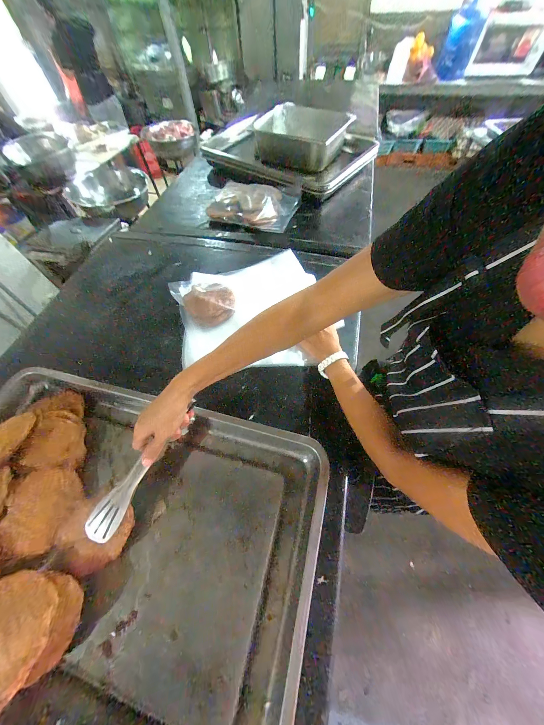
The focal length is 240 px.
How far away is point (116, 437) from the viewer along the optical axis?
0.42m

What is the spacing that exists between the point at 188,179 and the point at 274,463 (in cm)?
112.6

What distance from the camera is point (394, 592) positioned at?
1.07 m

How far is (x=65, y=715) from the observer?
26.4 cm

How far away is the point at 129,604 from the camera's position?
1.037 ft

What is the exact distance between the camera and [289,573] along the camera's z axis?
0.32 metres

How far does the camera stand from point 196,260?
0.68 metres

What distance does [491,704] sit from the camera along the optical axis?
833mm

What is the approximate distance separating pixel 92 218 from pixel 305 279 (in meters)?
2.09

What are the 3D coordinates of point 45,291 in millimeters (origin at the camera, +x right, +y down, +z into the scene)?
(-1520, -474, 1600)

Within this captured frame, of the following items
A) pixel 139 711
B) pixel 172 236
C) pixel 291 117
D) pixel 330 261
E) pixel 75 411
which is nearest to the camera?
pixel 139 711

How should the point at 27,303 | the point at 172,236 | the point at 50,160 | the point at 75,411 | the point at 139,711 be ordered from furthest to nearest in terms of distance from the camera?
the point at 50,160
the point at 27,303
the point at 172,236
the point at 75,411
the point at 139,711

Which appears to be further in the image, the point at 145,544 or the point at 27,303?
the point at 27,303

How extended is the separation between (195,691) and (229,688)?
0.04 m

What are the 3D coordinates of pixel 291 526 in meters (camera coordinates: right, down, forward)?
(0.029, 0.242, 0.352)

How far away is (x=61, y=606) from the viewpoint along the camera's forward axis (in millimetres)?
292

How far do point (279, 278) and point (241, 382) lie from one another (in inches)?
11.76

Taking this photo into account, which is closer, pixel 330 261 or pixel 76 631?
pixel 76 631

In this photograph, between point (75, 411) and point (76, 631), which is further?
point (75, 411)

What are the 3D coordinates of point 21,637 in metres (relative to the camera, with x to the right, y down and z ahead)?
(-0.279, 0.307, 0.266)

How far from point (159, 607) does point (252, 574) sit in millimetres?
128

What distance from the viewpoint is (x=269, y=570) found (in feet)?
1.08

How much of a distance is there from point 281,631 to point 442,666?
1.18m
